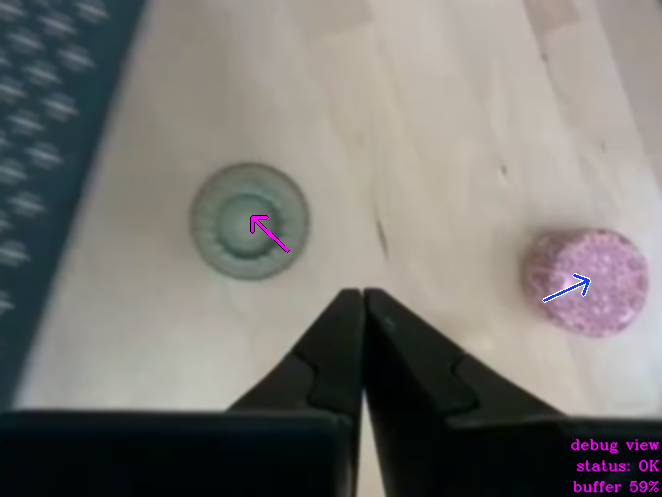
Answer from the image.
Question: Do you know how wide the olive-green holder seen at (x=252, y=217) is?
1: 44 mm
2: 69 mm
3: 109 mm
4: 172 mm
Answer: 2: 69 mm

